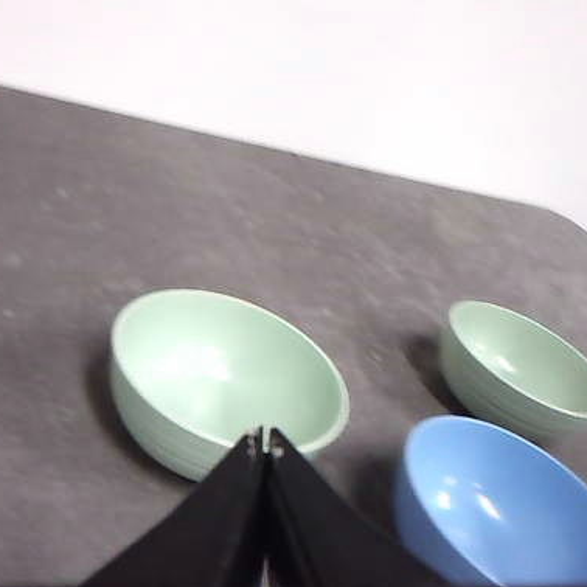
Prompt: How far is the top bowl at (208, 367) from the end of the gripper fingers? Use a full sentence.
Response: Measured at the fingertips, my distance to the top bowl at (208, 367) is 314 millimeters.

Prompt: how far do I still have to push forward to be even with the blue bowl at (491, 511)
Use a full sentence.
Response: Ignoring sideways offset, the blue bowl at (491, 511) is ahead of the fingertips along the gripper's pointing direction by 253 millimeters.

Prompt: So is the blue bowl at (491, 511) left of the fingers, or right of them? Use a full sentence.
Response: The side of the gripper that the blue bowl at (491, 511) is on is the right.

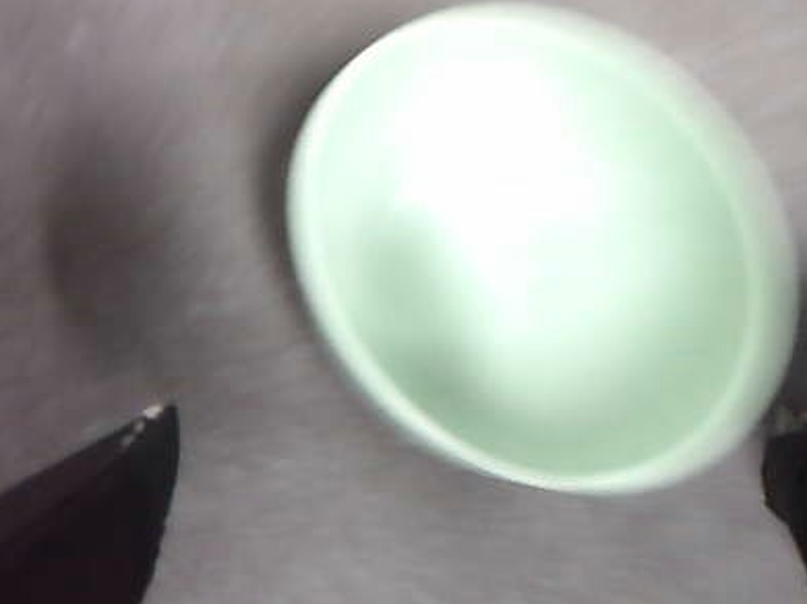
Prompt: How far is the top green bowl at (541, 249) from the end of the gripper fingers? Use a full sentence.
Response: Measured at the fingertips, my distance to the top green bowl at (541, 249) is 184 millimeters.

